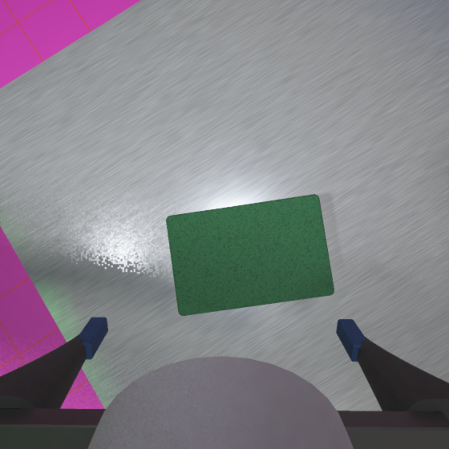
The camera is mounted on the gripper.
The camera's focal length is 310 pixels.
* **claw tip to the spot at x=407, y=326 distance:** 5.5 inches.
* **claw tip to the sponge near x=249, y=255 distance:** 2.1 inches.
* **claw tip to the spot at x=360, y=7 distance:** 9.1 inches.
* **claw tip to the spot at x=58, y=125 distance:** 7.2 inches.
